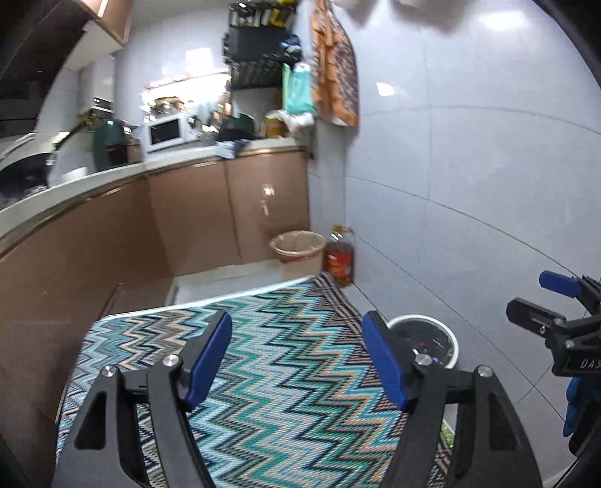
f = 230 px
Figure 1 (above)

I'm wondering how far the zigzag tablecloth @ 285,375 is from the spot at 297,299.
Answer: 177 mm.
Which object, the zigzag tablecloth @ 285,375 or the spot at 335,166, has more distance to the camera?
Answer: The spot at 335,166.
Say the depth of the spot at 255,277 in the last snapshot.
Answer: 1418 mm.
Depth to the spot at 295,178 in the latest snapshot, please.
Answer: 1276 mm.
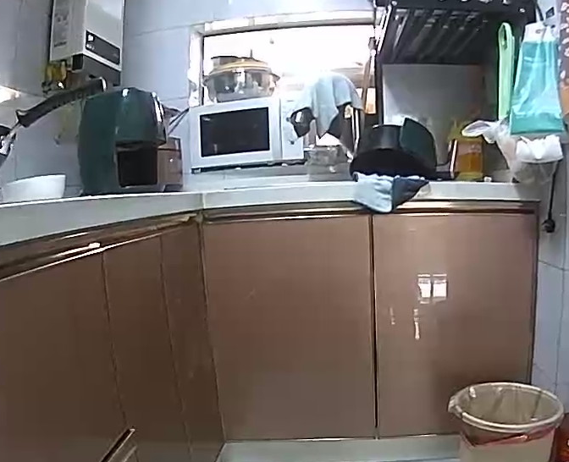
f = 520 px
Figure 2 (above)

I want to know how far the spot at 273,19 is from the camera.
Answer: 1911 mm.
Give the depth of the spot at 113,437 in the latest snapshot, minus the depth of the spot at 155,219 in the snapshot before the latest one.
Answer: -354 mm.
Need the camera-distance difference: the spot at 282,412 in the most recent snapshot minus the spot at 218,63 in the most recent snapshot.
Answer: -565 mm.
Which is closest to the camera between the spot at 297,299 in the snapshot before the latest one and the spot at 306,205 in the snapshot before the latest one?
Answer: The spot at 297,299 in the snapshot before the latest one.
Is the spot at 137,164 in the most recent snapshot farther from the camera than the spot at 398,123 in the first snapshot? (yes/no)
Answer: Yes.
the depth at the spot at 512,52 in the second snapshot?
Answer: 1190 mm.
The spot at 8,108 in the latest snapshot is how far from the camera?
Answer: 1380 mm.
